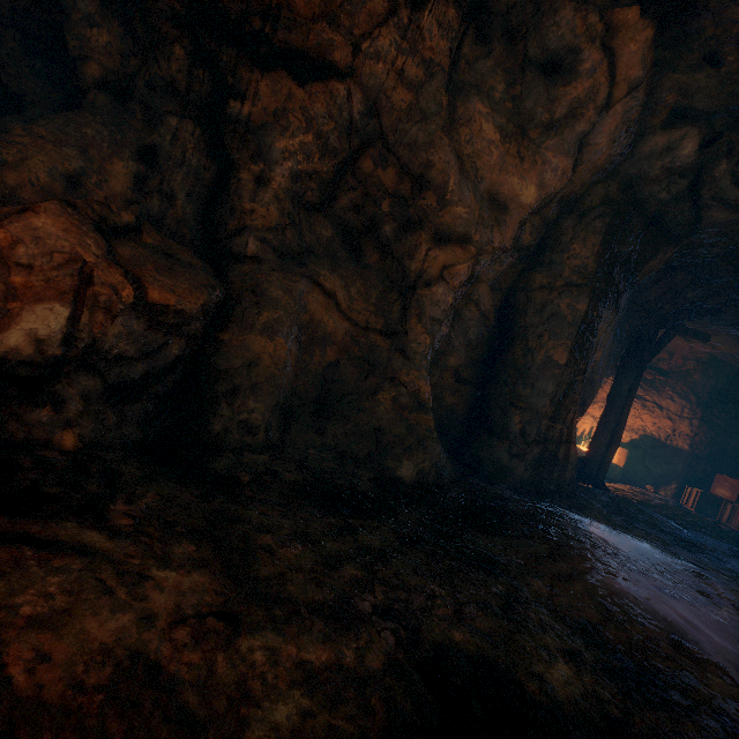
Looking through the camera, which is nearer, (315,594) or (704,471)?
(315,594)

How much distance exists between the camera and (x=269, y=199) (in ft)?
11.7

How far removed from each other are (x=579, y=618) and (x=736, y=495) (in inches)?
457

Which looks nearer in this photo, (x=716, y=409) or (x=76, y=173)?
(x=76, y=173)

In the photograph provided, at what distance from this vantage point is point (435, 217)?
405cm

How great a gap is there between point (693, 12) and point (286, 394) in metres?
5.18

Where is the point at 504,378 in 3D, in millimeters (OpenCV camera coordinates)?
(1998, 129, 5488)

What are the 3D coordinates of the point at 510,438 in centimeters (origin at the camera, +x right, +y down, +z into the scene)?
(207, 101, 541)

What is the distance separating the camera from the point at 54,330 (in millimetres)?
1869

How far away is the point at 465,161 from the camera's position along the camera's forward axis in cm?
411

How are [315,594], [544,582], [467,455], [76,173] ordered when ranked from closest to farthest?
[315,594] → [544,582] → [76,173] → [467,455]

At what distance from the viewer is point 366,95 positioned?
3.47 meters

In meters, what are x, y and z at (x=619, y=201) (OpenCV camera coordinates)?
(3.52, -2.37, 5.21)

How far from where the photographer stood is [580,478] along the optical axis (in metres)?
8.73

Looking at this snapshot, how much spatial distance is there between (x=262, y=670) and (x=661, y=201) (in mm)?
6817

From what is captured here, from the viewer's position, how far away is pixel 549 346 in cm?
539

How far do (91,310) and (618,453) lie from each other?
1421 centimetres

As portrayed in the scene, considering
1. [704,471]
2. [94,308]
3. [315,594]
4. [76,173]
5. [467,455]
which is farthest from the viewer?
[704,471]

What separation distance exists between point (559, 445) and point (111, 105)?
6.83m

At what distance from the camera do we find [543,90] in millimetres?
3895

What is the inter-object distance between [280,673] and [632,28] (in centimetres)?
559

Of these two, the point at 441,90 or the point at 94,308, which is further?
the point at 441,90

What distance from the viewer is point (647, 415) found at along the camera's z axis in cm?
1230
